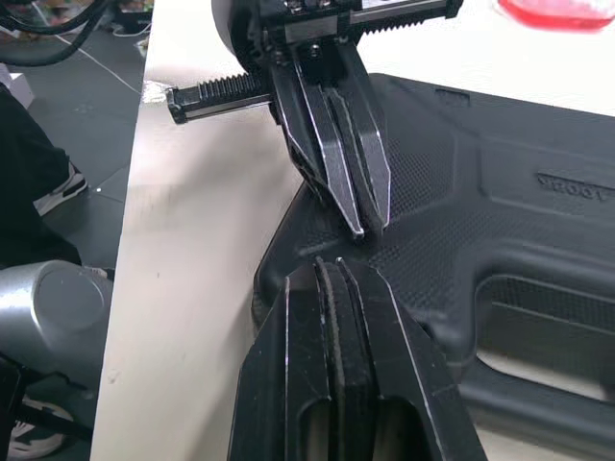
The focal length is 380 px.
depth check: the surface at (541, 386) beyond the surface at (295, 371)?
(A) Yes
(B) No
A
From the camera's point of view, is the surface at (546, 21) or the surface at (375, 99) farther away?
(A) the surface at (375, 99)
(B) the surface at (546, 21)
B
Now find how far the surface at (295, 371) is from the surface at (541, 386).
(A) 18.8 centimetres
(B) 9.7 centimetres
B
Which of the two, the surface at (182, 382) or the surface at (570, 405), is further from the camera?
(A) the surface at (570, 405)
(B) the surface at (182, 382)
B
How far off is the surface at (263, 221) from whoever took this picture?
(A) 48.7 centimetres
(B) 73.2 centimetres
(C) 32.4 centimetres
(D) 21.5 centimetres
D
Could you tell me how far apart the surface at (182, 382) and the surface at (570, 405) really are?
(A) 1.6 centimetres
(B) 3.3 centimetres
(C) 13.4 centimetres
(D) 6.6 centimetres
C
